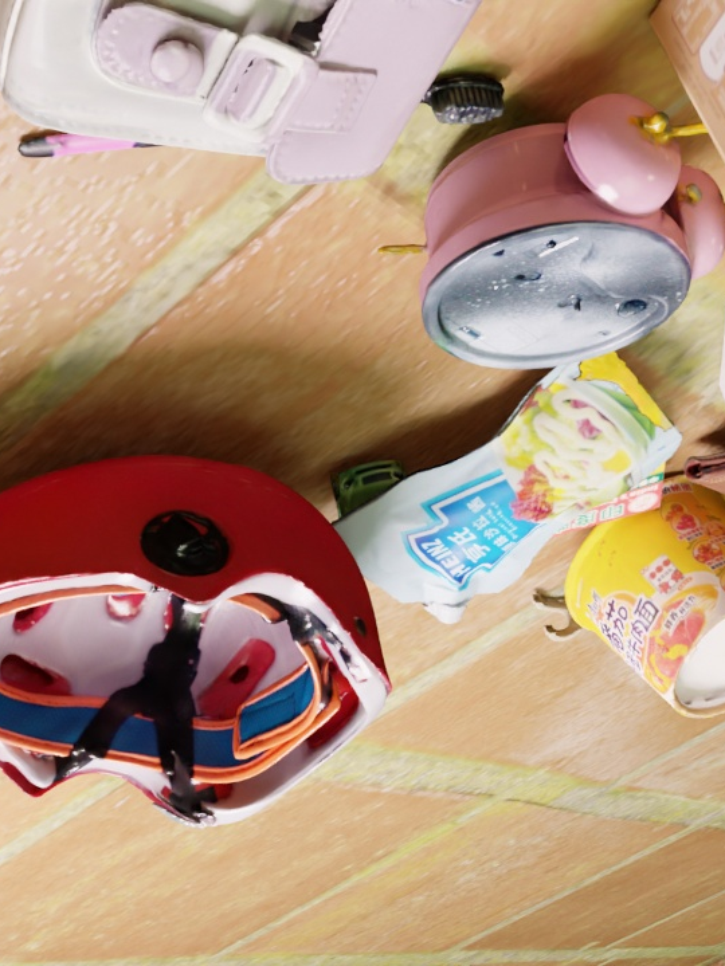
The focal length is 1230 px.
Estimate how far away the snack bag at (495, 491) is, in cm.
69.6
